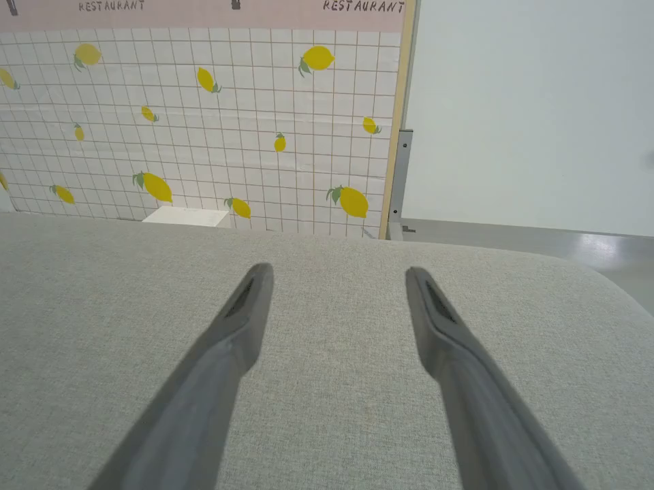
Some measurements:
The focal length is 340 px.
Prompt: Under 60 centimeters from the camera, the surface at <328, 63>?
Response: No.

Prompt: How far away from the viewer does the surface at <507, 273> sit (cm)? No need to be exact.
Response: It's 40 centimeters away.

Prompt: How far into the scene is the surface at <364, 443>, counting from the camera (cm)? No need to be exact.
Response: Its depth is about 22 centimeters.

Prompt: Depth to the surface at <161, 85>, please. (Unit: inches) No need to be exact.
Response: Close to 33 inches.

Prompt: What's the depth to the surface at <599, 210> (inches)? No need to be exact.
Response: 41 inches.

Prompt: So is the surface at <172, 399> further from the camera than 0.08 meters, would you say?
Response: No.

